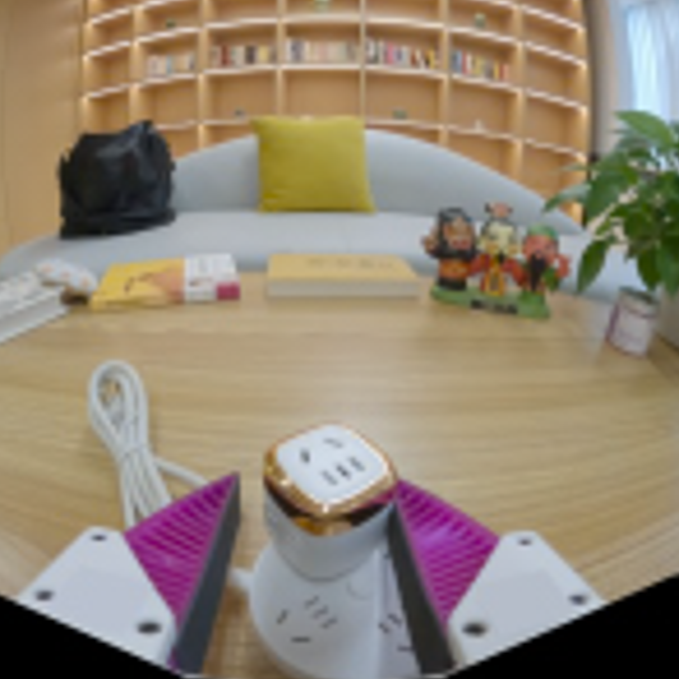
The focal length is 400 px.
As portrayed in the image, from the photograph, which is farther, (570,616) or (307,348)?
(307,348)

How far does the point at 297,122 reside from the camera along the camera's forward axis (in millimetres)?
1272

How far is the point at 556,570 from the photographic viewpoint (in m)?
0.082

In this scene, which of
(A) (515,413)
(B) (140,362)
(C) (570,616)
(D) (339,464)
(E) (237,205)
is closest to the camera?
(C) (570,616)

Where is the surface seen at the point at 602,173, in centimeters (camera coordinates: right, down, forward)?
(31.9, -19.3, 37.4)

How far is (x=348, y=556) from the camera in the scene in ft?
0.469

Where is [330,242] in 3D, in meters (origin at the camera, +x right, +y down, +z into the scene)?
(-0.020, -0.231, 0.945)

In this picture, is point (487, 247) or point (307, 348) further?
point (487, 247)

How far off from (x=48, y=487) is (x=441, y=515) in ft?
0.822

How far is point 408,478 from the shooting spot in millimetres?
256

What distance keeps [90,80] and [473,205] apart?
2.838m

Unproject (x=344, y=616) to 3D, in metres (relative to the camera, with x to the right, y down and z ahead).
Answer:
(0.004, 0.117, 0.140)

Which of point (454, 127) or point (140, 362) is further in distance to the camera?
point (454, 127)

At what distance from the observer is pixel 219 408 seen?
0.312m

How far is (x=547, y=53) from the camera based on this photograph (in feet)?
6.861

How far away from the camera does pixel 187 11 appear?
2.056 m

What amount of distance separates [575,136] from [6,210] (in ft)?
13.092

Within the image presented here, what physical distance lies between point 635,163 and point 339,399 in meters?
0.472

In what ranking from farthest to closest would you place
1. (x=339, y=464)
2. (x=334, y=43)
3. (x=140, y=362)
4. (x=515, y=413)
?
(x=334, y=43), (x=140, y=362), (x=515, y=413), (x=339, y=464)

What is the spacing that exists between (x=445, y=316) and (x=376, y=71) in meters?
2.526

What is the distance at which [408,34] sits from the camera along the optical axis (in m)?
2.226

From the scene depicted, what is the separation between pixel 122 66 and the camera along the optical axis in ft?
7.337

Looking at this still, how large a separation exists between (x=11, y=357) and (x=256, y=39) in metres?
2.866
